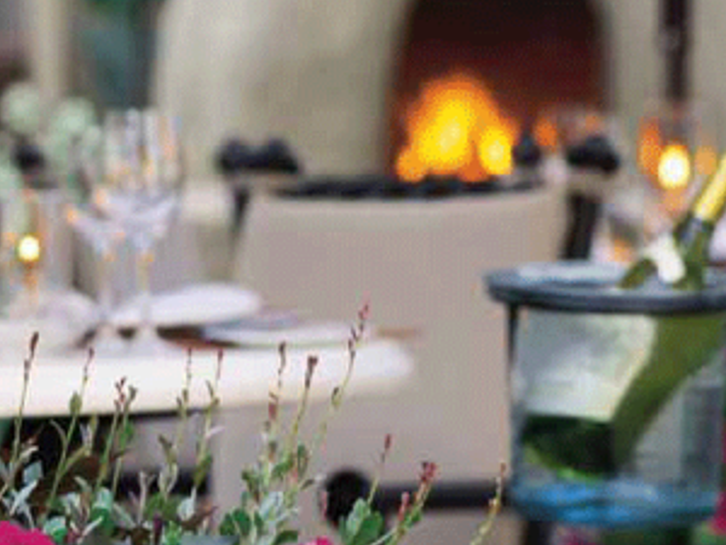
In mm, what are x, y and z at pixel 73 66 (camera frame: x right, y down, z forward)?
(-1303, -928, 13852)

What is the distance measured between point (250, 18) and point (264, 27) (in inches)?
2.8

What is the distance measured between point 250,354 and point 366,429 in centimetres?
60

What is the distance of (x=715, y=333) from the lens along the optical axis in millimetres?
2908

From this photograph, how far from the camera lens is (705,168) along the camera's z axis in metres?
4.84

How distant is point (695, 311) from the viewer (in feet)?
9.31

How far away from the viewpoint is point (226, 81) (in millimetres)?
8939

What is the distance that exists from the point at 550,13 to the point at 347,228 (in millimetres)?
5798

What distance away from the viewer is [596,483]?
114 inches

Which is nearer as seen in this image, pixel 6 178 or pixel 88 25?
pixel 6 178

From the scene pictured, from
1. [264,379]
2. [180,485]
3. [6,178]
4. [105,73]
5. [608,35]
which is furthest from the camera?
[105,73]

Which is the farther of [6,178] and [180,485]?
[6,178]

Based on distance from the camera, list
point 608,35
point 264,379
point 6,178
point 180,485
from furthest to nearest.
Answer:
point 608,35
point 6,178
point 180,485
point 264,379

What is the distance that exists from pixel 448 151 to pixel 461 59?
1148mm

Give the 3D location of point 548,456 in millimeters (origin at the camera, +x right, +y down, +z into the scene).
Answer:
(174, 173, 2904)

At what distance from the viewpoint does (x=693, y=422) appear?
9.46 feet

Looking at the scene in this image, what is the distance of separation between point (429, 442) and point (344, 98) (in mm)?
5101

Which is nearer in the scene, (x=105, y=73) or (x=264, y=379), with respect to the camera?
(x=264, y=379)

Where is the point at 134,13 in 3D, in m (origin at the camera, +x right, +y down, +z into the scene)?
(-0.95, -1.08, 12.77)

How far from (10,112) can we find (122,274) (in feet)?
7.88

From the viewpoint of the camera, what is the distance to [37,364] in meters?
3.10

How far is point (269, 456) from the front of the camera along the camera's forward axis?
2001 millimetres

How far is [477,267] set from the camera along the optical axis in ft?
12.3
